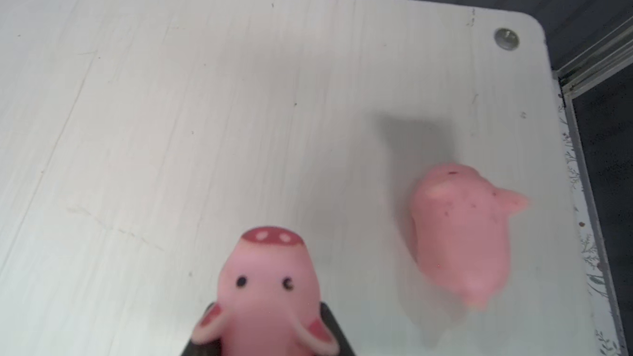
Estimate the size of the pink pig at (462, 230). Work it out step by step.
Real size ≈ 4.0 cm
Edge pixels: (434, 283), (489, 183)
Size in the image = √((489 - 434)² + (283 - 183)²) = 114 px
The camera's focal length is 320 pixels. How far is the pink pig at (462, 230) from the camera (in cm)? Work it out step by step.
Distance from the camera = focal length × real size / size in the image = 320 × 4.0 / 114 = 11.2 cm
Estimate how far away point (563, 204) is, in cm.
13.7
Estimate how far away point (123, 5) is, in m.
0.186
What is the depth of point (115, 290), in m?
0.130
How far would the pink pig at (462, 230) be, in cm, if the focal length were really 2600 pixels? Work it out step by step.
Distance from the camera = focal length × real size / size in the image = 2600 × 4.0 / 114 = 91.2 cm
